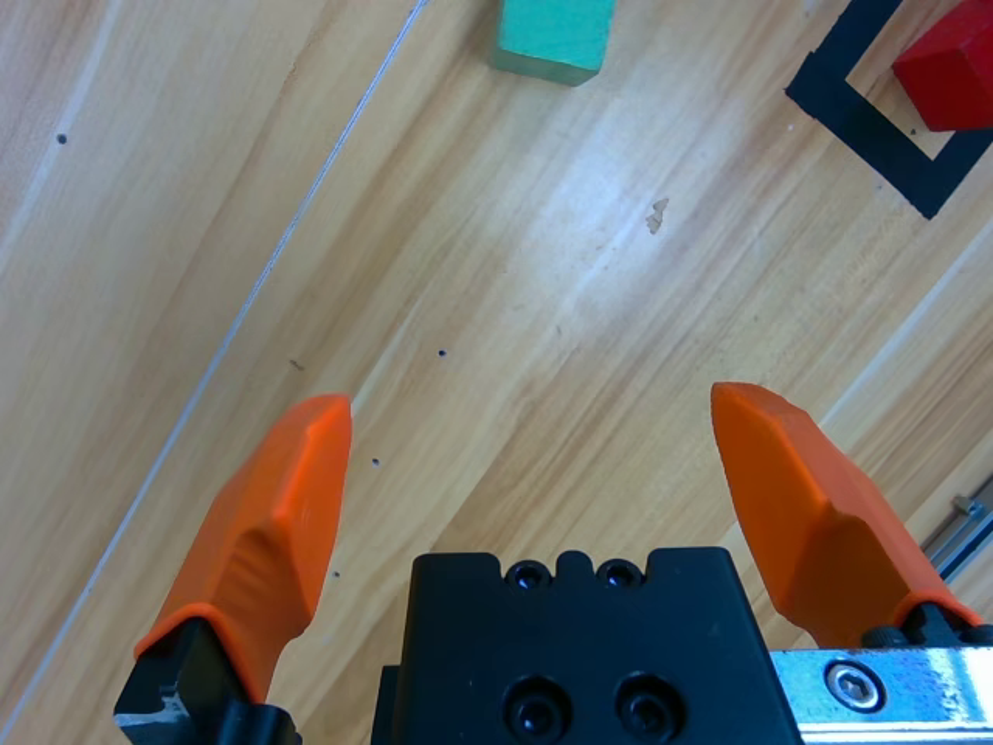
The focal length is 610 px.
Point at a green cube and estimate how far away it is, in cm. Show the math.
Location: (553, 39)
Edges: (500, 26), (605, 45)
Apparent size = sqrt((605 - 500)^2 + (45 - 26)^2) = 107 px
Physical size: about 4.0 cm
Depth = focal length * physical size / apparent size = 610 * 4.0 / 107 = 22.8 cm
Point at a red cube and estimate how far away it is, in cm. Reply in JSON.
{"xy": [947, 70], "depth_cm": 25.2}
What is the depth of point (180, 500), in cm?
31.2
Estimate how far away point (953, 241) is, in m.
0.307
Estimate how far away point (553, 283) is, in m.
0.295
